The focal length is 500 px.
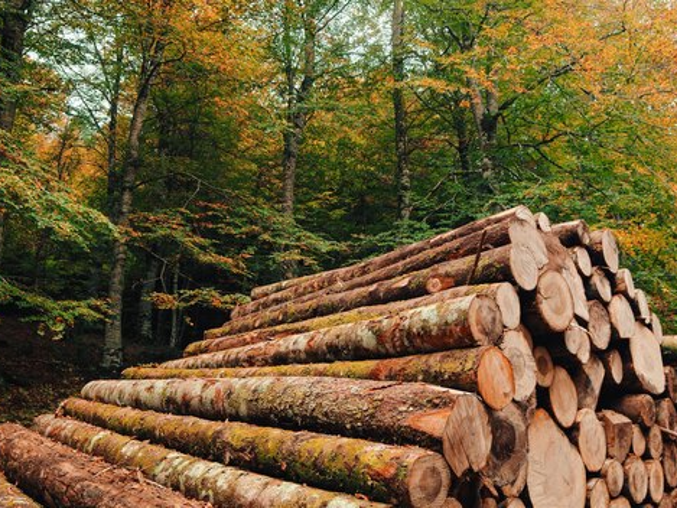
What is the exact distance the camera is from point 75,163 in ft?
79.3

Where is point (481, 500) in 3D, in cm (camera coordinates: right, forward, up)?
(82, 290, -142)

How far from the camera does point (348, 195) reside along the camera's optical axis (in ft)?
64.8

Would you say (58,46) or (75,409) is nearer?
(75,409)

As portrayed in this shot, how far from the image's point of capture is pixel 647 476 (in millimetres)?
4211

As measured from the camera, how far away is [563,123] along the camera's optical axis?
555 inches

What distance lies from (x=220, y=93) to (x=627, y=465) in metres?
14.3

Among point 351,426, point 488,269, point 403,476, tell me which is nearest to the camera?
point 403,476

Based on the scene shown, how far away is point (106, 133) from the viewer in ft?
51.7

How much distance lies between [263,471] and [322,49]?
16550mm

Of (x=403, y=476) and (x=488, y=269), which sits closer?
(x=403, y=476)

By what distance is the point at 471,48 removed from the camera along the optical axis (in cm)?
1556

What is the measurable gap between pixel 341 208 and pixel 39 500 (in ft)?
52.2

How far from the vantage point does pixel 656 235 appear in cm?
1063

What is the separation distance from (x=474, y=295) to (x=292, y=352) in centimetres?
244

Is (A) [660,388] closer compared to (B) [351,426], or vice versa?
(B) [351,426]

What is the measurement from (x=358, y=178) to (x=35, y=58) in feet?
36.9

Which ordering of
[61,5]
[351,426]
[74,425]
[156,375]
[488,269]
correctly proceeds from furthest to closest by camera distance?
[61,5], [156,375], [74,425], [488,269], [351,426]

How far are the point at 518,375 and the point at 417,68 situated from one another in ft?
52.9

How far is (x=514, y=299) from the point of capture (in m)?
3.40

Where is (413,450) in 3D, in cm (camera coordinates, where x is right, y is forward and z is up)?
(38, 257, -101)

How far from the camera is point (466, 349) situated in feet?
10.4

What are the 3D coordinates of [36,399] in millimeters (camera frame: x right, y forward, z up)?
(-6517, 10425, -3133)
